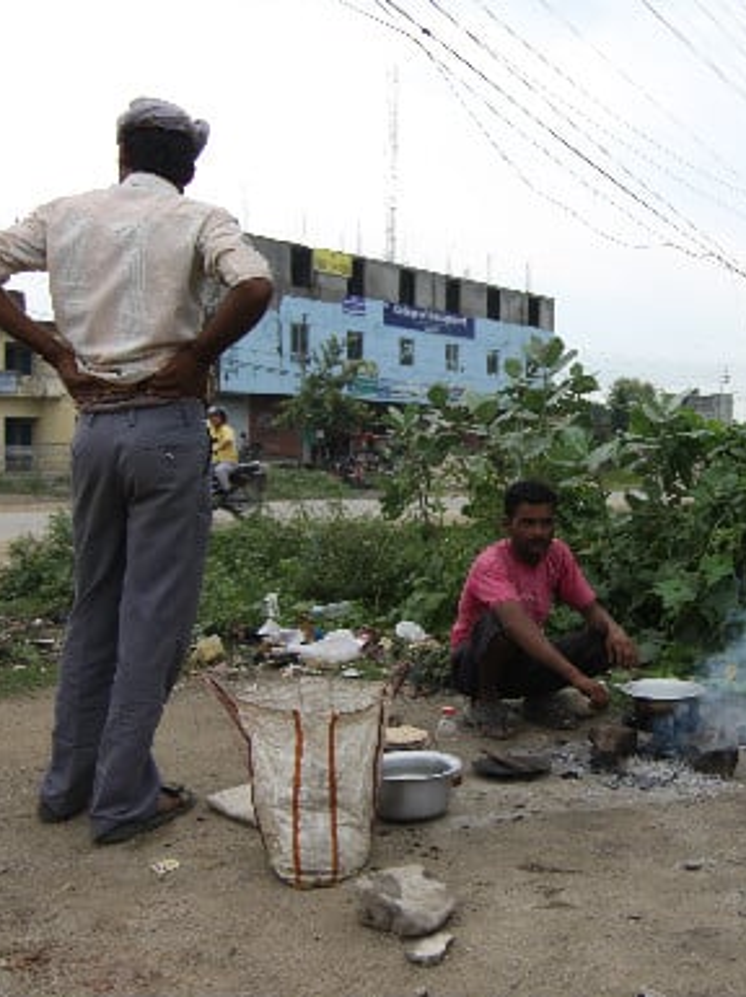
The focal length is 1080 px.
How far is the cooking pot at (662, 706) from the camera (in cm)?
379.9
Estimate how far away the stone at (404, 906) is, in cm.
244.9
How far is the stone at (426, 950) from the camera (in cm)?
232.3
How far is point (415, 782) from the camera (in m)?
3.100
